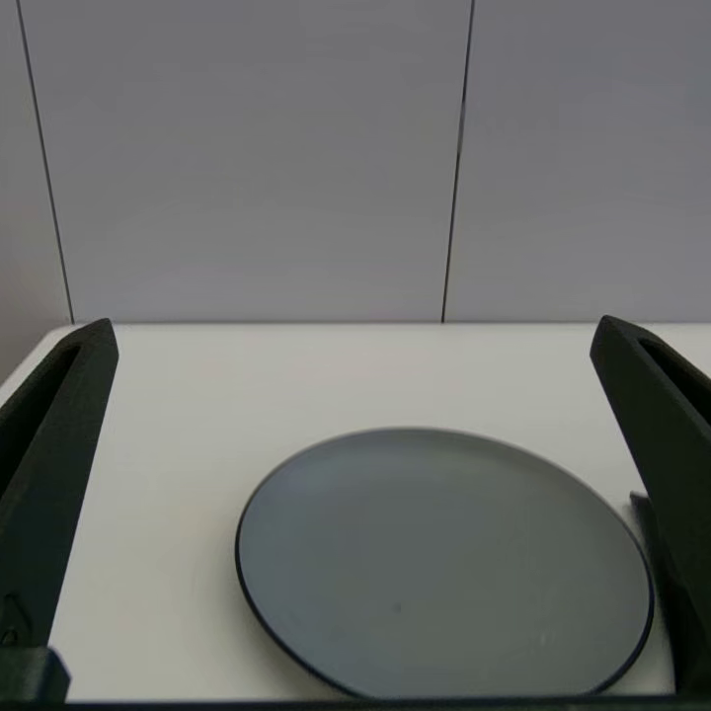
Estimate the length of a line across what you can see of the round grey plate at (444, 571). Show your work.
Physical span ≈ 22.0 cm
Edge pixels: (237, 565), (643, 559)
Span in pixels = sqrt((643 - 237)^2 + (565 - 559)^2) = 406 px
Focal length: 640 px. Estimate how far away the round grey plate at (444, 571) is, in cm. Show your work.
Depth = focal length * physical span / span in pixels = 640 * 22.0 / 406 = 34.7 cm
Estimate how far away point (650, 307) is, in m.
0.69
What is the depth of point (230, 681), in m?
0.30
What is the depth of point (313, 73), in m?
0.57
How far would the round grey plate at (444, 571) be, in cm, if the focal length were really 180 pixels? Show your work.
Depth = focal length * physical span / span in pixels = 180 * 22.0 / 406 = 9.8 cm
